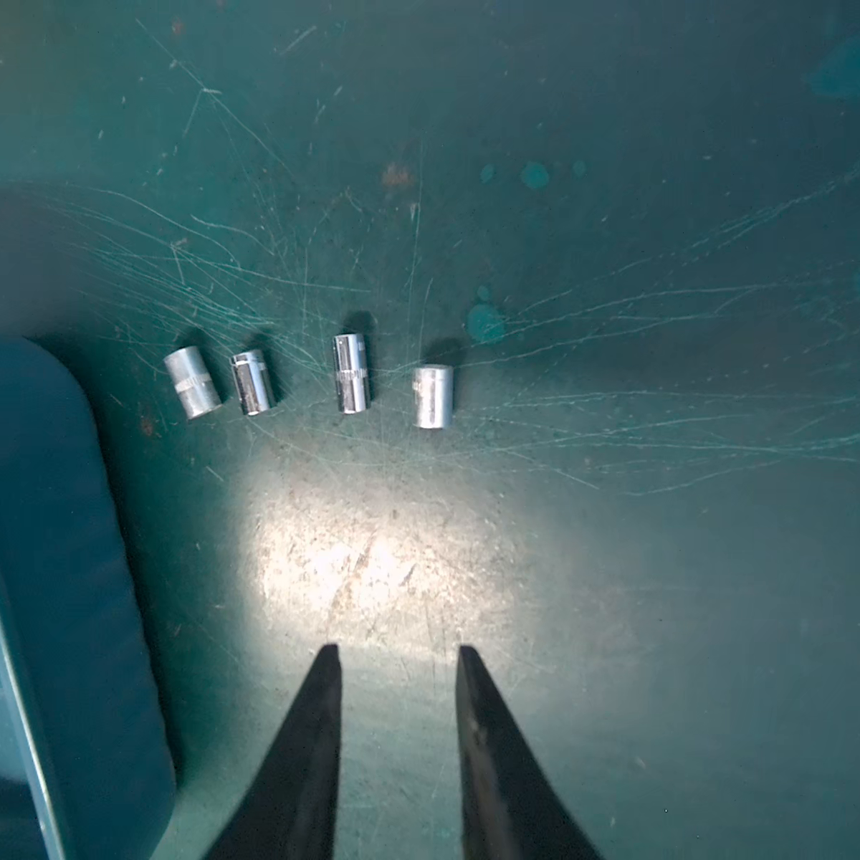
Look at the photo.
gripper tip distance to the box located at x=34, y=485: 13.5 cm
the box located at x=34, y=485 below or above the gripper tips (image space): above
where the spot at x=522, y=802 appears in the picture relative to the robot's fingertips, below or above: below
